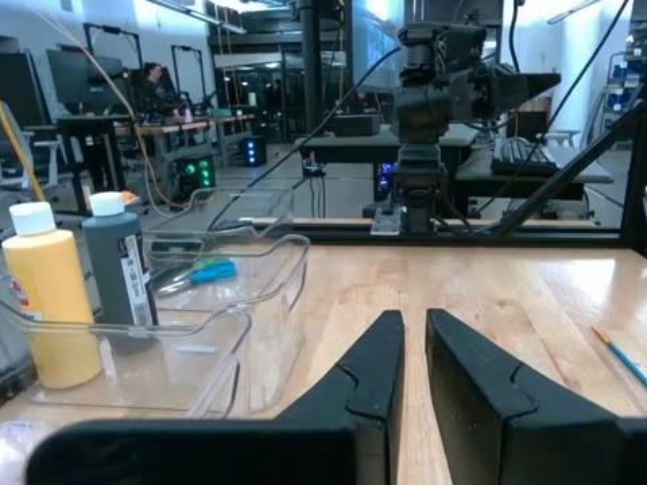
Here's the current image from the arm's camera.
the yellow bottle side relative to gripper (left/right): left
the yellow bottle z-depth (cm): 35.3
